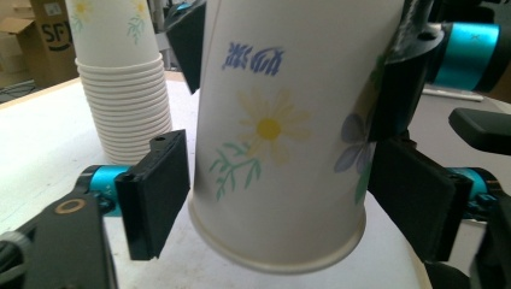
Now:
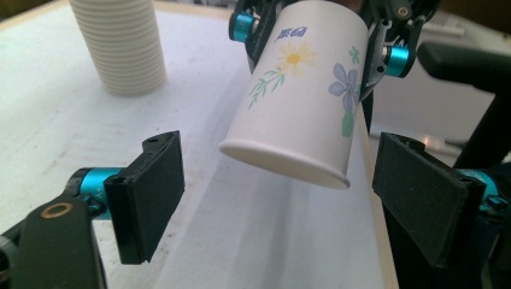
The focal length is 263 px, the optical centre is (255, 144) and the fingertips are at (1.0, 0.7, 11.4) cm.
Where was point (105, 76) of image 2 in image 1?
[107, 146]
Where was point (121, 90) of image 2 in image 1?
[121, 161]
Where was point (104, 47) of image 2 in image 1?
[109, 117]
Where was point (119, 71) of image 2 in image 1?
[122, 141]
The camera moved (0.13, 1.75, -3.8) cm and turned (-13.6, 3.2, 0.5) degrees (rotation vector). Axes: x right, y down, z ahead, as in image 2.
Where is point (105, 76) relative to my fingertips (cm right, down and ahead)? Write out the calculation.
In image 1: (107, 146)
Lens distortion: small
With the camera's turn undone = (107, 146) rotated by (13.6, -3.2, -0.5) degrees = (82, 83)
Parallax in x = 82 − 105 = -23 px
Pixels from centre = 82 − 255 = -173 px
Depth = (focal length × move right − pixels from centre × move ahead) / parallax = (263 × 0.13 − (-173) × (-3.8)) / (-23) = (34.19 − 657.4) / (-23) = -623.21 / (-23) = 27.1 cm
Right of the camera ≈ -15.7 cm
Down from the camera ≈ -7.1 cm
From the fingertips = (right, down, depth) − fingertips = (-15.7, -7.1, 27.1) − (1.0, 0.7, 11.4) = (-16.7, -7.8, 15.7) cm
Would closing now pinch that exact spot? no
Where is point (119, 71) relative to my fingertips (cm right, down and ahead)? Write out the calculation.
In image 1: (122, 141)
Lens distortion: small
With the camera's turn undone = (122, 141) rotated by (13.6, -3.2, -0.5) degrees = (98, 77)
Parallax in x = 98 − 119 = -21 px
Pixels from centre = 98 − 255 = -157 px
Depth = (focal length × move right − pixels from centre × move ahead) / parallax = (263 × 0.13 − (-157) × (-3.8)) / (-21) = (34.19 − 596.6) / (-21) = -562.41 / (-21) = 26.8 cm
Right of the camera ≈ -14.0 cm
Down from the camera ≈ -7.5 cm
From the fingertips = (right, down, depth) − fingertips = (-14.0, -7.5, 26.8) − (1.0, 0.7, 11.4) = (-15.0, -8.2, 15.4) cm
Would closing now pinch that exact spot? no
